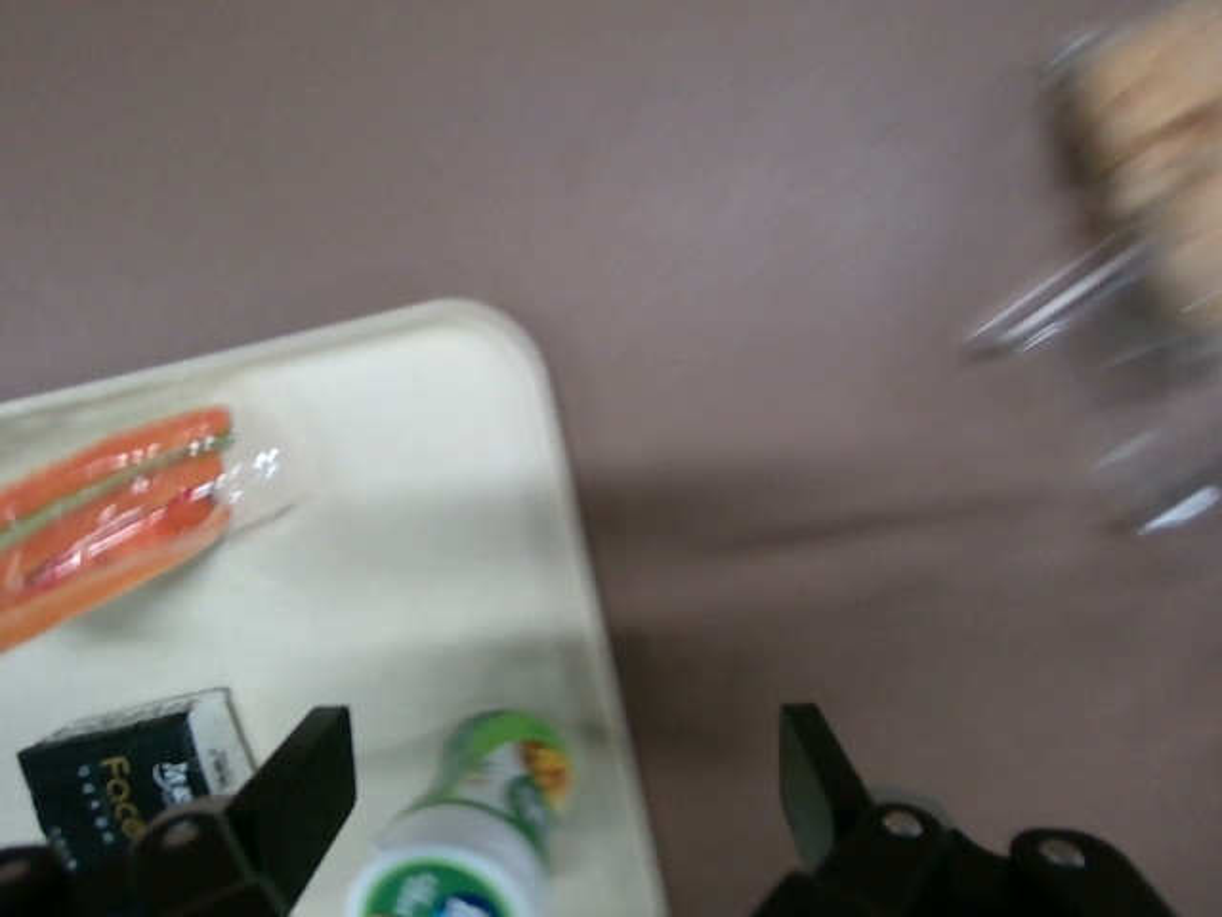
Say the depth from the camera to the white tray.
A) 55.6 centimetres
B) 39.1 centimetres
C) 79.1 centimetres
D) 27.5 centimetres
D)
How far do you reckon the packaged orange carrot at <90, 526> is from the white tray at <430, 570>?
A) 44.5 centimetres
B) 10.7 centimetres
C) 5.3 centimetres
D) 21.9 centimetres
B)
